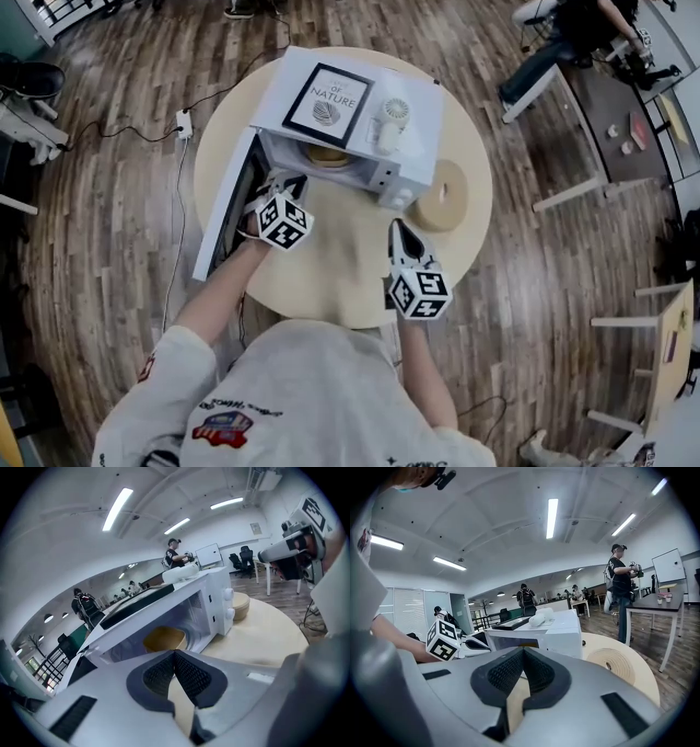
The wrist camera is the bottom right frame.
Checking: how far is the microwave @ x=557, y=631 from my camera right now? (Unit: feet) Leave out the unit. 0.6
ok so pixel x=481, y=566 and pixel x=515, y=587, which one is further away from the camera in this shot pixel x=515, y=587
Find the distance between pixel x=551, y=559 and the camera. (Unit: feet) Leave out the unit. 9.9
